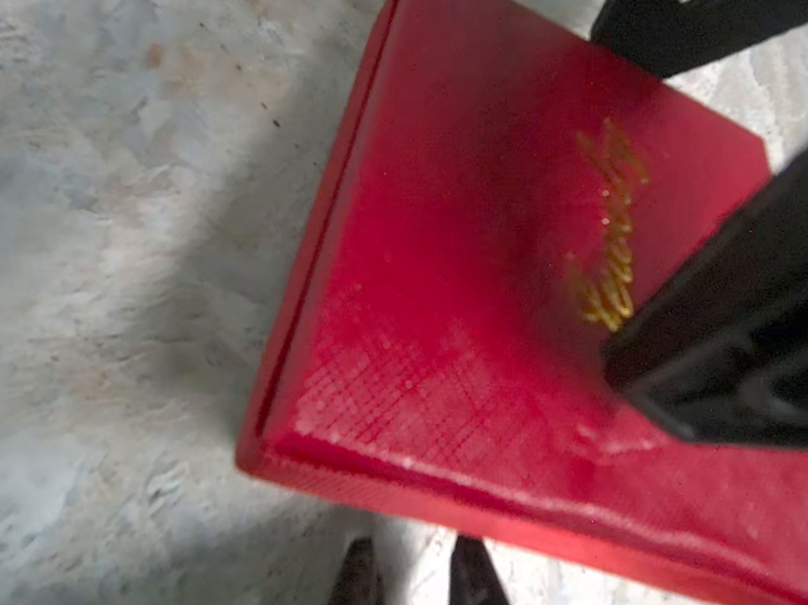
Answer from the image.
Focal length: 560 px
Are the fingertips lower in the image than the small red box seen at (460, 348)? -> Yes.
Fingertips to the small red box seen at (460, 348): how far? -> My estimate: 40 mm.
